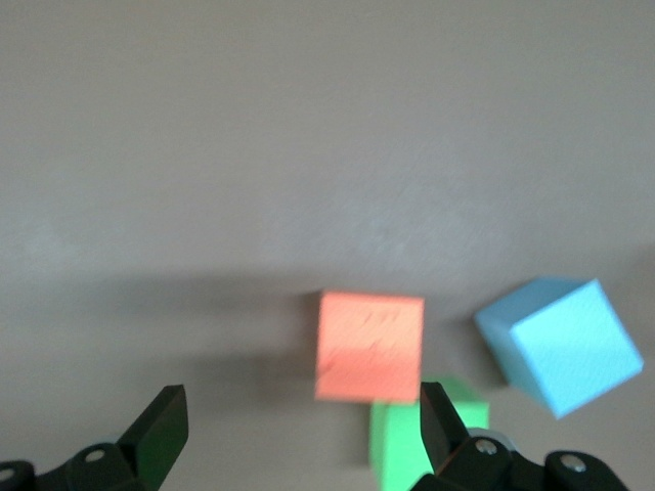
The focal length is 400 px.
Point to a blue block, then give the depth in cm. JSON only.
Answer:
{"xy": [562, 347], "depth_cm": 23.4}

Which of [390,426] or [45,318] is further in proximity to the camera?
[45,318]

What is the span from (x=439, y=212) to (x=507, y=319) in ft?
0.292

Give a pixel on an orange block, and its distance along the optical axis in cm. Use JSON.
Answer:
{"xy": [368, 347], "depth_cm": 23.0}

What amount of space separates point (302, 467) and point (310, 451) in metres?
0.013

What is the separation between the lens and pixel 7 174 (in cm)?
28.8

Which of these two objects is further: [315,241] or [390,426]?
[315,241]

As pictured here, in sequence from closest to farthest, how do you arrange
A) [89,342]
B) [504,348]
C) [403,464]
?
1. [403,464]
2. [504,348]
3. [89,342]

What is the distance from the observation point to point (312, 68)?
294 millimetres

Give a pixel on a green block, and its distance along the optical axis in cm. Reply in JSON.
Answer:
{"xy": [402, 444], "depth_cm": 23.0}

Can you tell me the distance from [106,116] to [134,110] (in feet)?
0.068

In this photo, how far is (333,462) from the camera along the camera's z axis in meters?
0.285

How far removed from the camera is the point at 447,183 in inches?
11.55

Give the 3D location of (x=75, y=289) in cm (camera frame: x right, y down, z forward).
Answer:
(-18.5, 3.1, 28.6)

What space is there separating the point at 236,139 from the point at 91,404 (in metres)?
0.219

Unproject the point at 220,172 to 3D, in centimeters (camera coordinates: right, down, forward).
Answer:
(-8.0, -5.5, 29.1)

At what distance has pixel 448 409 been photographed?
12.6 cm

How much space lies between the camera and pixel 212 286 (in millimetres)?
288

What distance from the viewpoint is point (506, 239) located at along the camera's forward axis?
0.961ft

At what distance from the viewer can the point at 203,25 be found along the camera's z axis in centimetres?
29.4
